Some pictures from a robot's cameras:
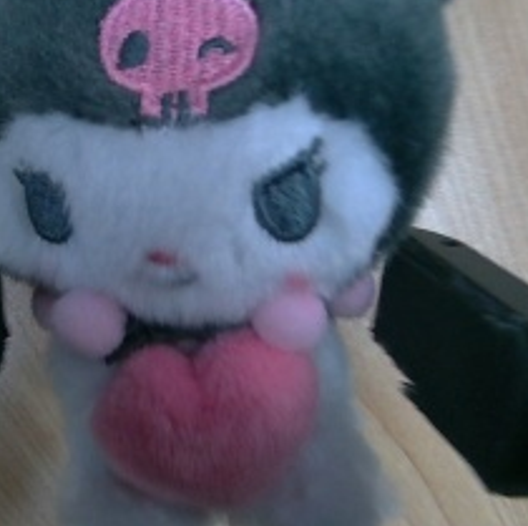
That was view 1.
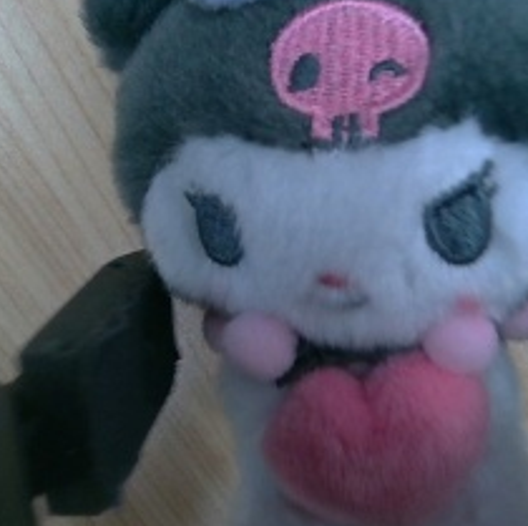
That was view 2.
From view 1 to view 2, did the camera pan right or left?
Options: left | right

left

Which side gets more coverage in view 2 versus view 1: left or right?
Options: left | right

left

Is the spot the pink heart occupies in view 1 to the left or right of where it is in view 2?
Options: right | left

left

